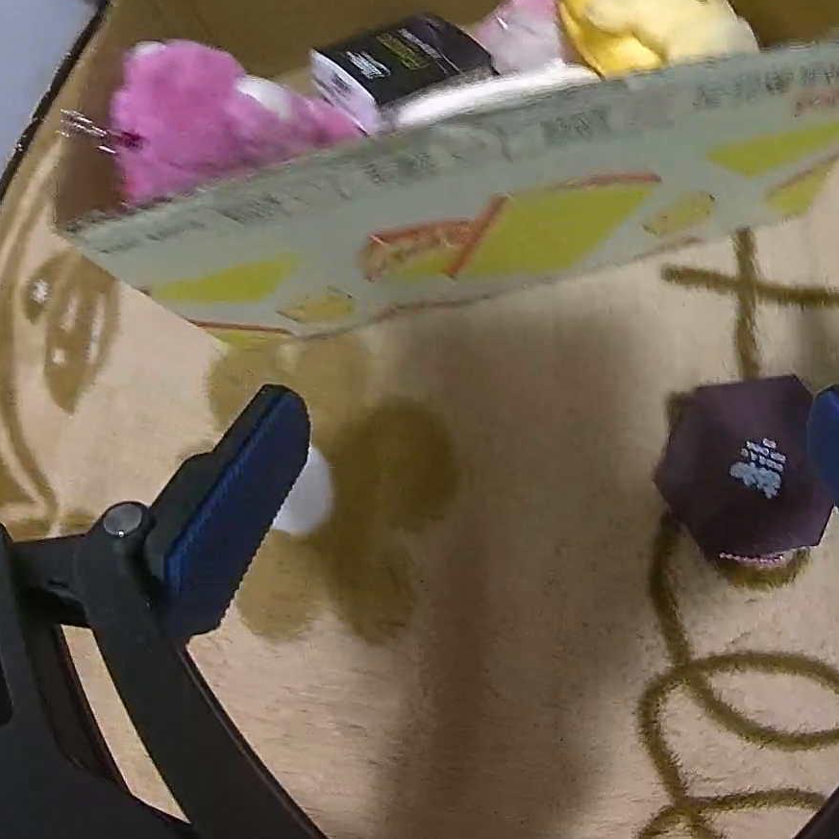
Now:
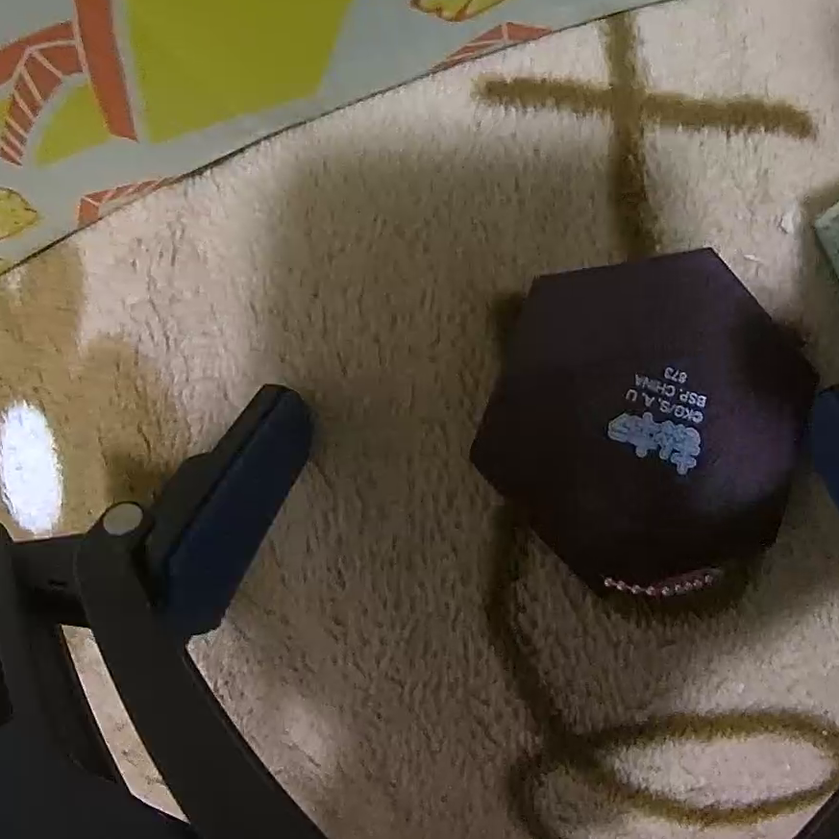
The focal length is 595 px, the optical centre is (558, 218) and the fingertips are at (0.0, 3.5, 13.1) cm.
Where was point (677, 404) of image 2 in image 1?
[768, 459]
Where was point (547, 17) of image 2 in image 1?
[708, 234]
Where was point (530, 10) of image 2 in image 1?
[701, 230]
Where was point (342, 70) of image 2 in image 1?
[591, 256]
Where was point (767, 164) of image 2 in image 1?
[826, 327]
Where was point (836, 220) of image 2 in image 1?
out of view
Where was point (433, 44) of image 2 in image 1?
[643, 245]
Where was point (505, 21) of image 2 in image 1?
[685, 235]
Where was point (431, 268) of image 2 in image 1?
[632, 374]
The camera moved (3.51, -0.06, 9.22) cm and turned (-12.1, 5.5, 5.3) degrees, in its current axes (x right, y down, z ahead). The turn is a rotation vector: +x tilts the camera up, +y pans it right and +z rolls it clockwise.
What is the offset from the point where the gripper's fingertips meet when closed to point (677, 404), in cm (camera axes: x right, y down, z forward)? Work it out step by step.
In image 1: (768, 459)
Lens distortion: too large to triangulate
Depth ≈ 10.8 cm
Right of the camera ≈ 2.3 cm
Down from the camera ≈ 3.6 cm
From the fingertips = (right, down, depth) − fingertips = (2.3, 3.6, 10.8) − (0.0, 3.5, 13.1) = (2.3, 0.1, -2.3) cm
Between the fingers? maybe
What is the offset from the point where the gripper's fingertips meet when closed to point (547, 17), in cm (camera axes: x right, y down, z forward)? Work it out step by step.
In image 1: (708, 234)
Lens distortion: small
Without the rotation = (708, 234) rotated by (12.1, -5.5, -5.3) degrees = (646, 97)
Shift in x = 646 − 547 = 99 px
Pixels from centre = 646 − 558 = 88 px
Depth = (focal length × move right − pixels from centre × move ahead) / shift = (595 × 3.51 − 88 × 9.22) / 99 = (2088.45 − 811.36) / 99 = 1277.09 / 99 = 12.9 cm
Right of the camera ≈ -0.3 cm
Down from the camera ≈ -4.5 cm
From the fingertips = (right, down, depth) − fingertips = (-0.3, -4.5, 12.9) − (0.0, 3.5, 13.1) = (-0.3, -8.0, -0.2) cm
Between the fingers? no
